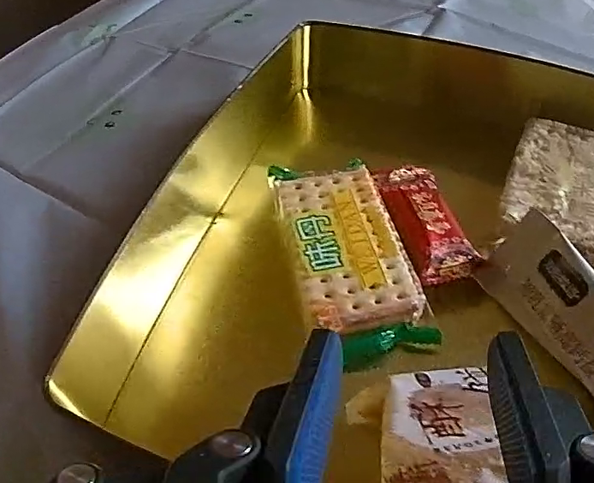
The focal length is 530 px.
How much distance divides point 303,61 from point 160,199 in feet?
0.545

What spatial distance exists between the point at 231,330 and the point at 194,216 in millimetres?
59

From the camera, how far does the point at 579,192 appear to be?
242 millimetres

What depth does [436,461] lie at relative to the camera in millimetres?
135

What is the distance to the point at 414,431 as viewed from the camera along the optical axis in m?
0.150

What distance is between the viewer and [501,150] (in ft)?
0.995

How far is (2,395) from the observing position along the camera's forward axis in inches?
8.11

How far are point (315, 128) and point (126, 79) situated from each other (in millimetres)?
161

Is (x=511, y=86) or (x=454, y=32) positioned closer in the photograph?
(x=511, y=86)

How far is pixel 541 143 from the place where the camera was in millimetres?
274

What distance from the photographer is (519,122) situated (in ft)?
1.025

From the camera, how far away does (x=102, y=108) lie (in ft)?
1.147

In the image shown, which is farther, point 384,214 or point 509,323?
point 384,214

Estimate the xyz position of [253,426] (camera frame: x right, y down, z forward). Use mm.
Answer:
(-9, 33, 91)

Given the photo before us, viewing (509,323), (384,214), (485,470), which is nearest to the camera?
(485,470)

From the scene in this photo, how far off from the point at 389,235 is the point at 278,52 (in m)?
0.134

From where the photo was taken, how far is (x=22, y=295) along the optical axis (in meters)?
0.243

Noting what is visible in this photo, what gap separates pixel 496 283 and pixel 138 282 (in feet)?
0.517

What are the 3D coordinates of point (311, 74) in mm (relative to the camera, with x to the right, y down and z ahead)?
(8, -111, 341)

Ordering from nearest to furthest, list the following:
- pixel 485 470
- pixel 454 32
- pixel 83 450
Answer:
pixel 485 470 < pixel 83 450 < pixel 454 32

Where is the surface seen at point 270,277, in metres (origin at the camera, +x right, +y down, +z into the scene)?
(-0.012, 0.017, 0.248)

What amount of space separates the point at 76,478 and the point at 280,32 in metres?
0.397

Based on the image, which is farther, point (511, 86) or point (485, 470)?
point (511, 86)
